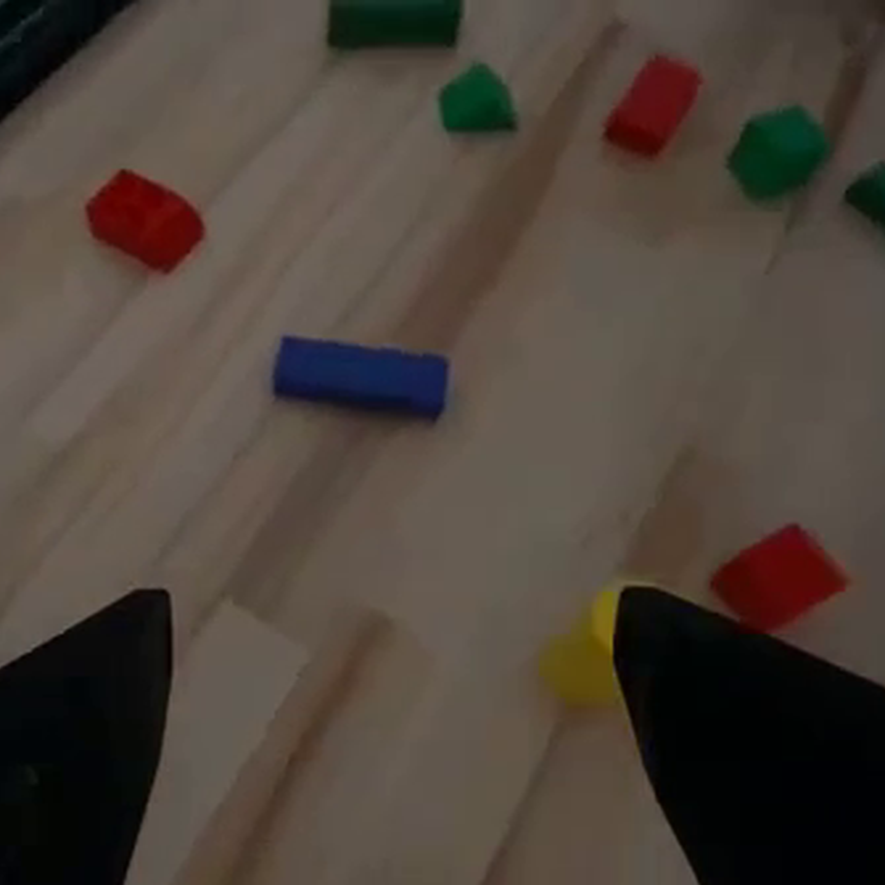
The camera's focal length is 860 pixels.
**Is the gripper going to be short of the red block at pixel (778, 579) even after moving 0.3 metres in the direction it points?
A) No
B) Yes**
A) No

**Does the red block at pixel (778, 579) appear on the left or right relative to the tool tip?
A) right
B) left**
A) right

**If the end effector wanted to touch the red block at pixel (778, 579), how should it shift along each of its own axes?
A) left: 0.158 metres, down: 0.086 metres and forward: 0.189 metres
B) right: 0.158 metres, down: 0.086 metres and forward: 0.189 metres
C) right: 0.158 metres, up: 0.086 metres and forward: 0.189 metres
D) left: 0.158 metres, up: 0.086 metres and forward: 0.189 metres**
B) right: 0.158 metres, down: 0.086 metres and forward: 0.189 metres

